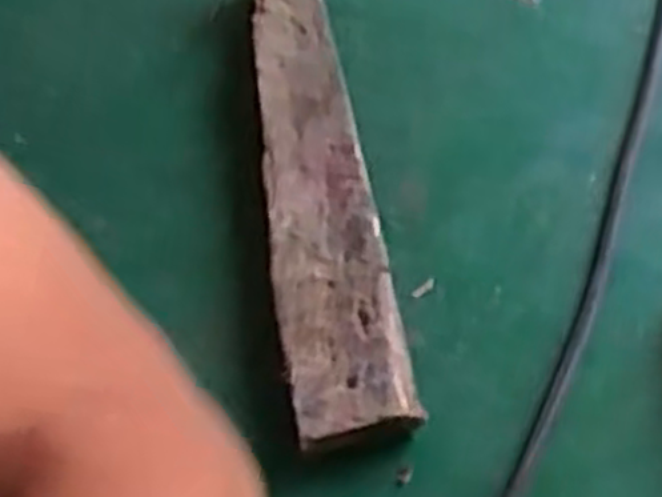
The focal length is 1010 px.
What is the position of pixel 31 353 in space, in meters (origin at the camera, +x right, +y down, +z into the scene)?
(-0.063, 0.023, 0.225)

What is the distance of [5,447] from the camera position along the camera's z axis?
0.733 feet

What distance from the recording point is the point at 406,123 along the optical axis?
0.74m

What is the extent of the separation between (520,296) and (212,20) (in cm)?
31.9

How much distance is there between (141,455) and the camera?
22.9 centimetres

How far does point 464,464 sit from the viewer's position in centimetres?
59.9

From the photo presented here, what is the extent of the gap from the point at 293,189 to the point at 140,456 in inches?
17.44

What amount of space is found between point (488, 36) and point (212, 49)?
0.669 ft

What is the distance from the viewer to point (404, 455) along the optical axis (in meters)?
0.61

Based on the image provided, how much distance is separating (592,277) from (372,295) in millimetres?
143

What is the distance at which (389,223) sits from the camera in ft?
2.23

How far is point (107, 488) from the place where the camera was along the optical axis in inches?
8.64

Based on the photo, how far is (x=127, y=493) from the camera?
0.22 meters

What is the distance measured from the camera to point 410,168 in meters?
0.71

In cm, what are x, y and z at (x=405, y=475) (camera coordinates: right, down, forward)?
(4.5, 13.6, 60.0)

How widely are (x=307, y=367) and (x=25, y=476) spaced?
0.39m

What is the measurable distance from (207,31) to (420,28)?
0.16m

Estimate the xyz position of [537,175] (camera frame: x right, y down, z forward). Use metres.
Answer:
(0.141, -0.050, 0.678)
